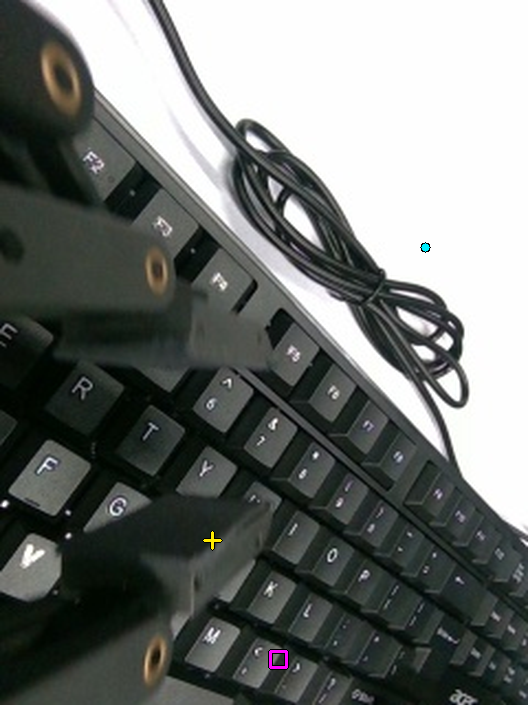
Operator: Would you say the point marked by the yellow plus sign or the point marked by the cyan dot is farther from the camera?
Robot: The point marked by the cyan dot
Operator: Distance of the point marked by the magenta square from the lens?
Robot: 143 mm
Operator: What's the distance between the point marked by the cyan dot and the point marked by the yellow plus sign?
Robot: 154 mm
